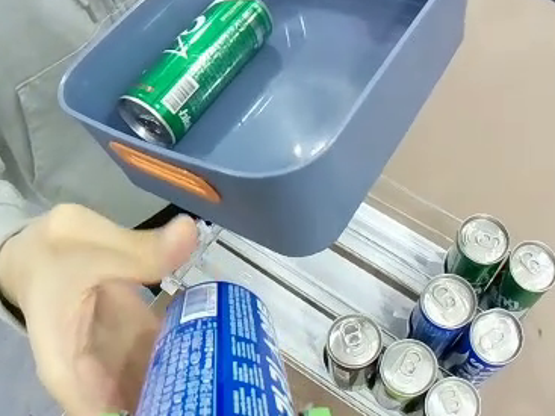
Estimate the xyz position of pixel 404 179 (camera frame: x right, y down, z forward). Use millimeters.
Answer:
(164, -39, 692)

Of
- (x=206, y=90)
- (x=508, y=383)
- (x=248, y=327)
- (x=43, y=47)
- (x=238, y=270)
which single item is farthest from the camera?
(x=238, y=270)

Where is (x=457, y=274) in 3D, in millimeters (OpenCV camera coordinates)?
(183, 63, 528)

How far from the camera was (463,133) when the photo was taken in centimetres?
71.7

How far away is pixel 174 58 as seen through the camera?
0.400 meters

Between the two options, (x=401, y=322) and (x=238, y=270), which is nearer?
(x=401, y=322)

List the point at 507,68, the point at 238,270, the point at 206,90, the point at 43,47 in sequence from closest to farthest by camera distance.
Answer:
the point at 206,90 < the point at 43,47 < the point at 238,270 < the point at 507,68

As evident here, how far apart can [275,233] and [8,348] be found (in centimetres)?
155.3

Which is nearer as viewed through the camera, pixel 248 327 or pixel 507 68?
pixel 248 327

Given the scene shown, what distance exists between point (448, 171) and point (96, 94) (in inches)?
18.64

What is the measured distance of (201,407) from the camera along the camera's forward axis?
4.70 inches

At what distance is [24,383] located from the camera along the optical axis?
1500mm

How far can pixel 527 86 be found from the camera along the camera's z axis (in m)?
0.750

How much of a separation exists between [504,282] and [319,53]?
0.892ft

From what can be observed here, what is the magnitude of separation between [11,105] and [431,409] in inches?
19.25

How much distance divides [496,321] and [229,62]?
0.318 meters

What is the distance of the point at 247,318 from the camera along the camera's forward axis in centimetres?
17.8

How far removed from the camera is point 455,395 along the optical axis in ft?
1.454

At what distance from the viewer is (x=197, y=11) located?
437 mm

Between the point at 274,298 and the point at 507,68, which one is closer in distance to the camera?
the point at 274,298

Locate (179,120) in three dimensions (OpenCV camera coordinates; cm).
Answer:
(-7.1, -6.5, 39.2)

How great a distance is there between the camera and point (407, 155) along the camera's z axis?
0.709 meters

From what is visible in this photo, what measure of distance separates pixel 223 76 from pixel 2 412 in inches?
59.27
